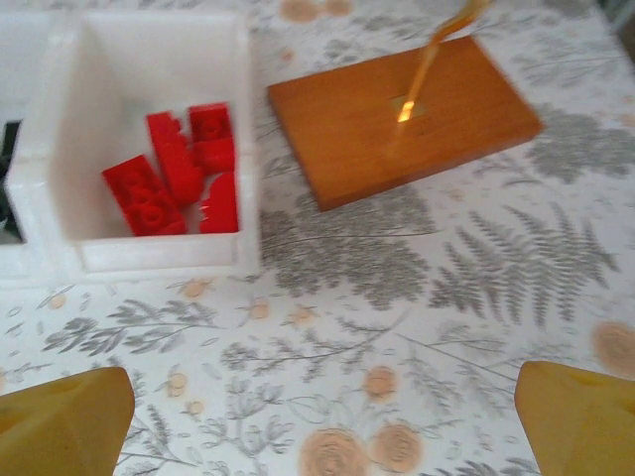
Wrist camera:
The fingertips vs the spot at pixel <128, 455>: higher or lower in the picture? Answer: In the picture, the fingertips appear higher than the spot at pixel <128, 455>.
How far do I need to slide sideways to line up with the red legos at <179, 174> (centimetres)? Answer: For the red legos at <179, 174>: 9.9 cm left.
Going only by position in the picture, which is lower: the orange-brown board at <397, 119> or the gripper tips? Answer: The gripper tips are lower in the picture.
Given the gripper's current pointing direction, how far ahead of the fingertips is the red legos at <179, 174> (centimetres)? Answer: 19.7 cm along the approach axis.
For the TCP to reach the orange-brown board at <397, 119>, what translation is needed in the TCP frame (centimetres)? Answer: Move the gripper 6.5 cm right, 2.5 cm up and 26.2 cm forward.
